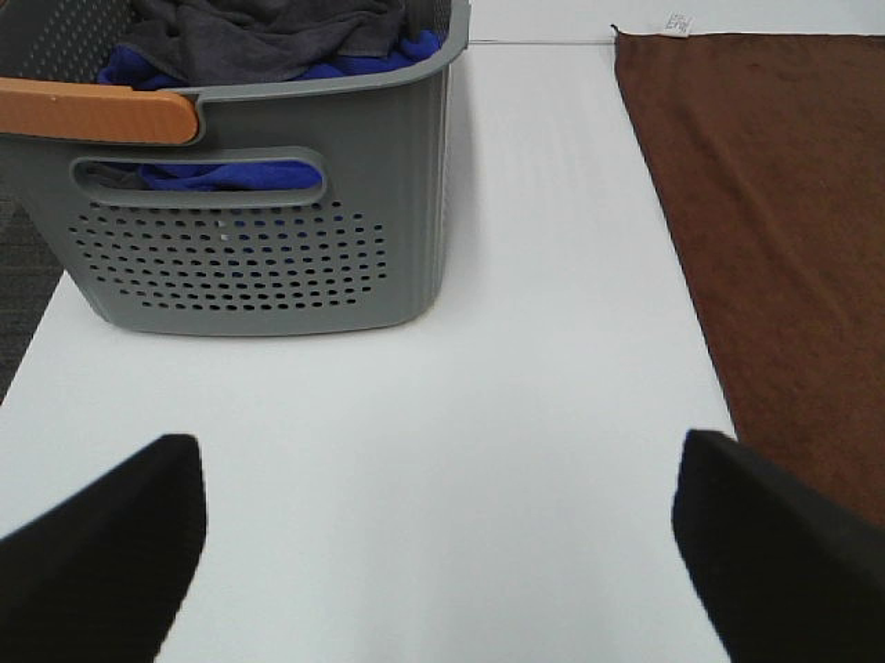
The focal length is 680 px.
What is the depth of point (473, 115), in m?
0.613
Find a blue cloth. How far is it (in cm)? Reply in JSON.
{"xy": [127, 68], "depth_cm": 50.1}
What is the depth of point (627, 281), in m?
0.480
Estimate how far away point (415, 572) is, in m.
0.349
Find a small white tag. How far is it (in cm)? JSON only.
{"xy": [678, 26], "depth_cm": 71.5}
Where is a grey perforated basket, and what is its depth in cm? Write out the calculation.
Location: (342, 254)
Edge pixels: (67, 271), (444, 148)
Span in pixels = sqrt((444 - 67)**2 + (271 - 148)**2) = 397 px
Physical span ~ 23.0 cm
Distance = focal length * physical span / span in pixels = 680 * 23.0 / 397 = 39.4 cm
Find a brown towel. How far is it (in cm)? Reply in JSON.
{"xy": [761, 127], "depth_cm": 60.0}
